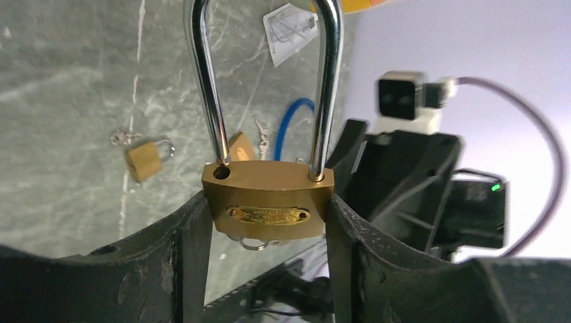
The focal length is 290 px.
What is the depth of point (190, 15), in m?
0.085
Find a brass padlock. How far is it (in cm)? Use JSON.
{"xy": [268, 198], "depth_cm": 12.4}
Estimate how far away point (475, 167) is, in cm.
69.6
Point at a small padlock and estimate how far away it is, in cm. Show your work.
Position in the image: (143, 159)
Edge pixels: (145, 142), (157, 172)
Size in the image = √((157 − 145)² + (172 − 142)²) = 32 px
Actual size ≈ 3.5 cm
Depth = focal length × actual size ÷ size in the image = 290 × 3.5 ÷ 32 = 31.7 cm
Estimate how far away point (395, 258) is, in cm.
7.0
